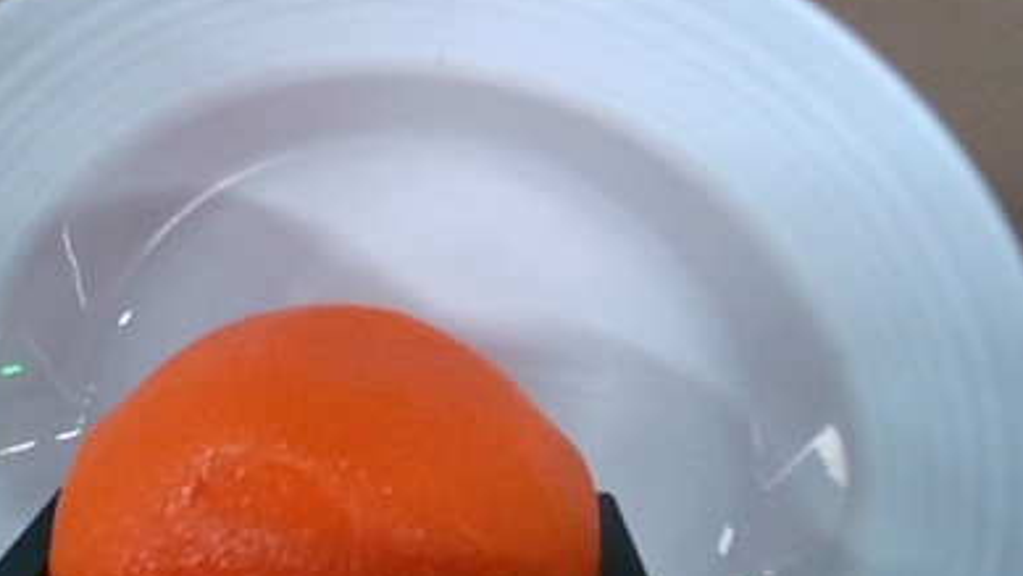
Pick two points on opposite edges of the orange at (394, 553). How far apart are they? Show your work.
True size ≈ 6.7 cm
Endpoints: (48, 553), (600, 553)
Size in the image = 600 − 48 = 552 px
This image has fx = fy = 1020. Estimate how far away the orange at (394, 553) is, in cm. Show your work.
Distance = focal length × true size ÷ size in the image = 1020 × 6.7 ÷ 552 = 12.4 cm
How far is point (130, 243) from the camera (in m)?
0.190
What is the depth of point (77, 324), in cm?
19.4
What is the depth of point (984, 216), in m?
0.158
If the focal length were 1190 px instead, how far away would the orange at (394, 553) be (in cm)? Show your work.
Distance = focal length × true size ÷ size in the image = 1190 × 6.7 ÷ 552 = 14.4 cm
